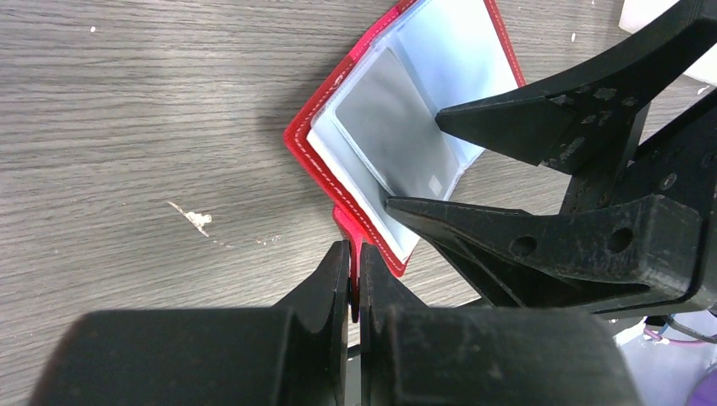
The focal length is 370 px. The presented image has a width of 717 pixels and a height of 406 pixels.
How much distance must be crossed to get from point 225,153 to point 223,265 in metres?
0.055

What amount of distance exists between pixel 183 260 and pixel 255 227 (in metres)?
0.036

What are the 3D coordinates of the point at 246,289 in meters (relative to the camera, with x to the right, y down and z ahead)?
(-0.058, 0.044, 0.188)

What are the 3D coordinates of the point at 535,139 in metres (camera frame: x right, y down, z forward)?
(0.088, -0.032, 0.181)

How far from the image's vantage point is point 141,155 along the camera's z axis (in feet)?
0.493

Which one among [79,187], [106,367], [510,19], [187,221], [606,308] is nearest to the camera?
[106,367]

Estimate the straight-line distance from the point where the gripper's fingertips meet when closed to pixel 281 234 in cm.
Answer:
5.4

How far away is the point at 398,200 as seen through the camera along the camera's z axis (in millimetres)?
177

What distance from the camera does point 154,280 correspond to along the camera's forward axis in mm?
165

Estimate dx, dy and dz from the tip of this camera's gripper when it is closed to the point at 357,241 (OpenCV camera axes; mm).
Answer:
(3, -1, 20)

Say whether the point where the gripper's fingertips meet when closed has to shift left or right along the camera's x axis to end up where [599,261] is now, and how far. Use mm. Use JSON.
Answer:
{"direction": "right", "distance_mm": 67}

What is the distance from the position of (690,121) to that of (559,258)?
8.3 cm

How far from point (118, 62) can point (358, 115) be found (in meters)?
0.098

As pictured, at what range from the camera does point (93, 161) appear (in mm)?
143

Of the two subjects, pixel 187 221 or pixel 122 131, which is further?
pixel 187 221

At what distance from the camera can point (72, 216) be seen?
0.144 meters

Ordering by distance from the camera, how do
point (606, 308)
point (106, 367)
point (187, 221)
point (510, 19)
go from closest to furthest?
point (106, 367), point (606, 308), point (187, 221), point (510, 19)

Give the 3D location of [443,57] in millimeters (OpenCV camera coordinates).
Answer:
(47, -81, 200)

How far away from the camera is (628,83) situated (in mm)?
136

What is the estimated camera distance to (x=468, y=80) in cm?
21.4

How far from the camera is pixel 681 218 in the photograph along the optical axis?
8.7cm

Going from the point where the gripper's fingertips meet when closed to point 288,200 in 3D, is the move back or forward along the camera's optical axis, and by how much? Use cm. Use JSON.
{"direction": "forward", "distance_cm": 3.8}

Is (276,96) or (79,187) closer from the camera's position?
(79,187)

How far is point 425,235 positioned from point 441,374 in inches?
5.95

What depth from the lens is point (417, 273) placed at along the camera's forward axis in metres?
0.244

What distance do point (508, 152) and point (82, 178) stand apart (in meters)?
0.200

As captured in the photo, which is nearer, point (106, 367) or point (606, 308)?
point (106, 367)
